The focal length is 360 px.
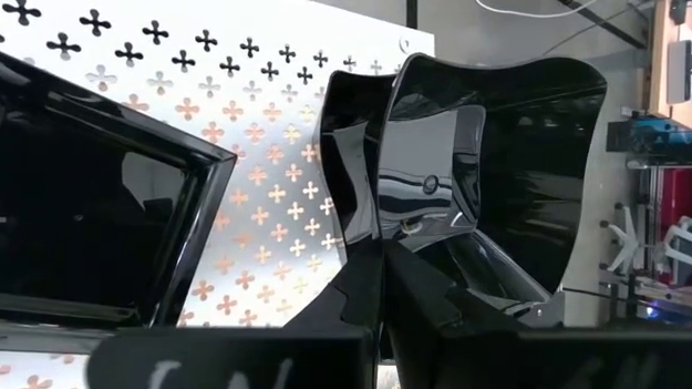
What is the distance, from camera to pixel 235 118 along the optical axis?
0.133 metres

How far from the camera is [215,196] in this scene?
0.112 meters

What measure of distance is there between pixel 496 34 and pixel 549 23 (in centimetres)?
58.0

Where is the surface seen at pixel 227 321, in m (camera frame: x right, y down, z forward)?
(-0.044, 0.047, 0.133)

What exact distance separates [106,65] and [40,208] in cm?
4.5

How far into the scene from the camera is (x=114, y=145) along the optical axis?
103mm

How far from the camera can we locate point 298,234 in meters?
0.152

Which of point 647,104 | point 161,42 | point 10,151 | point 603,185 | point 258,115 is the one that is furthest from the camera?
point 603,185

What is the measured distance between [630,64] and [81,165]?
2.173 m

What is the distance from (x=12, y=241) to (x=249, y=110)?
0.260 ft

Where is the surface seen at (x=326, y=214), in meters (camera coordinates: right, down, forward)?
(-0.009, 0.009, 0.160)

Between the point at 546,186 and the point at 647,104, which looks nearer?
the point at 546,186

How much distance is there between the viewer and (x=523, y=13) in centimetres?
196.5

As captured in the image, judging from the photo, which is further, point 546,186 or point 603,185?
point 603,185

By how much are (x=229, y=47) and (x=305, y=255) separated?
8.6cm

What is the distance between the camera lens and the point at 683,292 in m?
2.958

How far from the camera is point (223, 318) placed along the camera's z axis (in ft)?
0.435

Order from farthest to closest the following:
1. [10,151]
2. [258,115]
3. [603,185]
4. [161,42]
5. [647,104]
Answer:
[603,185] > [647,104] > [258,115] > [161,42] > [10,151]

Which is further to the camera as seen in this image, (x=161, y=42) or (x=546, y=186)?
(x=546, y=186)

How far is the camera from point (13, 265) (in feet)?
0.299

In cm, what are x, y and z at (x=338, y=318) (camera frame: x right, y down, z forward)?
(-0.1, 2.1, 6.1)

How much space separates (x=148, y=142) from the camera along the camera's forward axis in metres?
0.105

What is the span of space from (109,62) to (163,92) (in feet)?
0.054
